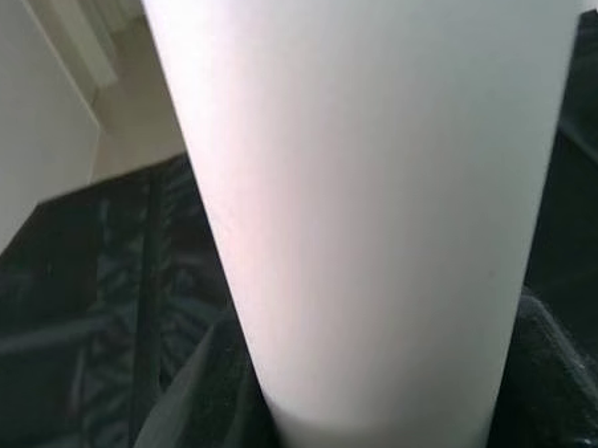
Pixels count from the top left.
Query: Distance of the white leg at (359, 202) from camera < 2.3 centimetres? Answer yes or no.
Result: no
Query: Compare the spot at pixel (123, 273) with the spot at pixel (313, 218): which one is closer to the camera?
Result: the spot at pixel (313, 218)
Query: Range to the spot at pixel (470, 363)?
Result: 5.7 centimetres
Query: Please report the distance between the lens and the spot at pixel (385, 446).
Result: 6.1 centimetres
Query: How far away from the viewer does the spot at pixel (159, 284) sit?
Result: 40.3 centimetres
